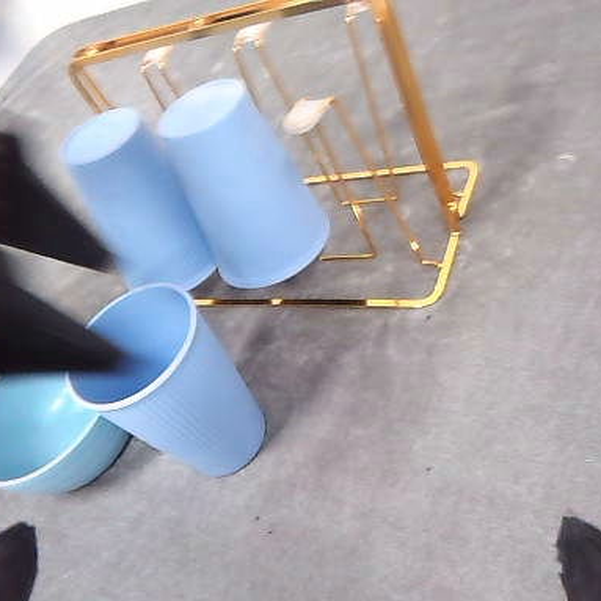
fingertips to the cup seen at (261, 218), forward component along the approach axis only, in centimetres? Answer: Approx. 33.4 cm.
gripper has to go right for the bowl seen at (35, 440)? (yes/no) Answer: No
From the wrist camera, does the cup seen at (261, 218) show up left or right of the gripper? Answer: Pretty sure it's left.
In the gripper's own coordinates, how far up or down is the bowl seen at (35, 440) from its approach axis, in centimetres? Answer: It's 15.8 cm down in the gripper's frame.
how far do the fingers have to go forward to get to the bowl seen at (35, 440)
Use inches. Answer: 14.1 in forward.
